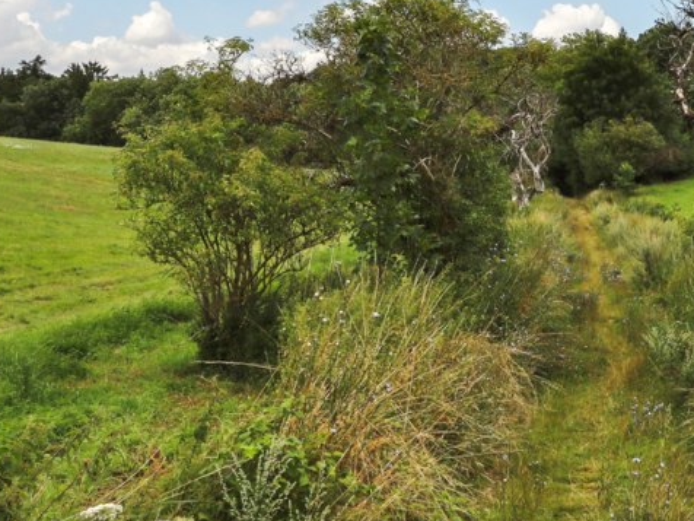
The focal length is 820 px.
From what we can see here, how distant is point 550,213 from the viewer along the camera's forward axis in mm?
26463

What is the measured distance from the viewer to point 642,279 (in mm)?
16237

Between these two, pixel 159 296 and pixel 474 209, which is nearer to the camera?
pixel 474 209

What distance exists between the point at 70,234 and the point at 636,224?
624 inches

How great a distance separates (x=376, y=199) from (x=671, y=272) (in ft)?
21.7

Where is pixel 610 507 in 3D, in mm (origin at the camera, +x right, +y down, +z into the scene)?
(2048, 1936, 6237)

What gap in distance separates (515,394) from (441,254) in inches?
118

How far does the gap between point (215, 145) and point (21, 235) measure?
612 inches

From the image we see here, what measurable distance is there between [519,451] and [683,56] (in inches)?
317

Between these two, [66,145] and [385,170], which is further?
[66,145]

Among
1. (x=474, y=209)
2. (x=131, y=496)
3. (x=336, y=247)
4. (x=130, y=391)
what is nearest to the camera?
(x=131, y=496)

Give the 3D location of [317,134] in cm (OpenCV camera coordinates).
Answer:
(-61, -383, 2622)

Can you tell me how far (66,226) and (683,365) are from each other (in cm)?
2139

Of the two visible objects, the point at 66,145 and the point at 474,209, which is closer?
the point at 474,209

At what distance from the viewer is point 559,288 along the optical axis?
1409 cm

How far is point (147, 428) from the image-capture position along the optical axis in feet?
22.9

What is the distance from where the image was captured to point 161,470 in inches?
211

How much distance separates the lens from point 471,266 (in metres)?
11.1

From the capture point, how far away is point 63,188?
3545cm

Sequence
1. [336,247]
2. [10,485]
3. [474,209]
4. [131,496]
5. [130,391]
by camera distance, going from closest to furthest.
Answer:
[10,485], [131,496], [130,391], [474,209], [336,247]

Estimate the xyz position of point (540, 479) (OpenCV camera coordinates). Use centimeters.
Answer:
(167, 187, 699)

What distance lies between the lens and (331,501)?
18.9 feet

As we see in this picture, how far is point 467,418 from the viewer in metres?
7.45
